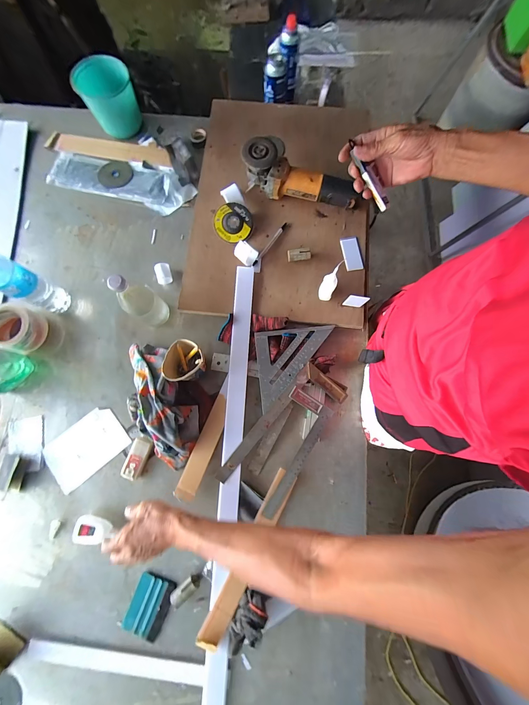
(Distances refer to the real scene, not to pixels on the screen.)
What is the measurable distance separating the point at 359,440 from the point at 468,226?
1329 millimetres

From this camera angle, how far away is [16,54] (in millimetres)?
1035

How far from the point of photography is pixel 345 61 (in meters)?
0.710

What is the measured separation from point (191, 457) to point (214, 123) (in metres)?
0.818

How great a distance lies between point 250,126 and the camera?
2.265 ft

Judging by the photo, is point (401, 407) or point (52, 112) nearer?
point (401, 407)

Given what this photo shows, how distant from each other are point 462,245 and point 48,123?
5.722ft

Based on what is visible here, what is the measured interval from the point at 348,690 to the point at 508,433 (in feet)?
2.008

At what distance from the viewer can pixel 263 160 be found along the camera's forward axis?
1.824ft

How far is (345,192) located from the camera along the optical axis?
60.1cm

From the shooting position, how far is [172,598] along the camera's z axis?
0.492 meters

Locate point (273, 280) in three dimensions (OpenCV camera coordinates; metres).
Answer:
(0.021, -0.168, 0.615)

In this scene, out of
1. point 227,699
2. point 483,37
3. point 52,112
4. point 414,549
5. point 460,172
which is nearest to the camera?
point 414,549

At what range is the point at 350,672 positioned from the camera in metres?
0.482

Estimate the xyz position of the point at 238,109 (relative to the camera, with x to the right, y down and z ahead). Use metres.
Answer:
(-0.067, -0.635, 0.690)

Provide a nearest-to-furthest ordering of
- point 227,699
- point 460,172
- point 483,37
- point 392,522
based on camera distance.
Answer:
1. point 460,172
2. point 227,699
3. point 392,522
4. point 483,37

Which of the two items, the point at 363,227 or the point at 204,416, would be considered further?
the point at 363,227

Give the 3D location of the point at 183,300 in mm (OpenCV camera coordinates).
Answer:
(-186, -120, 606)

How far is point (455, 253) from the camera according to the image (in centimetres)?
142.1

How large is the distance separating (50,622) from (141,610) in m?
0.180

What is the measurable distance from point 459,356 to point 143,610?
2.260ft

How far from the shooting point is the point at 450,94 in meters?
1.678

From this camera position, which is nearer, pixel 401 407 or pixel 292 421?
pixel 401 407
